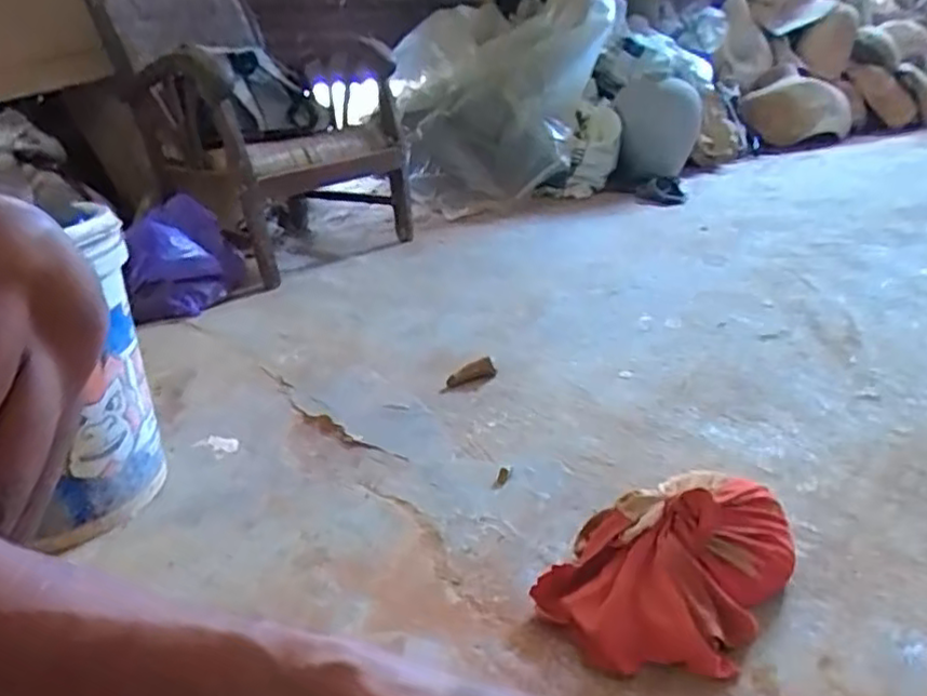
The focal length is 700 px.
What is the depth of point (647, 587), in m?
0.639
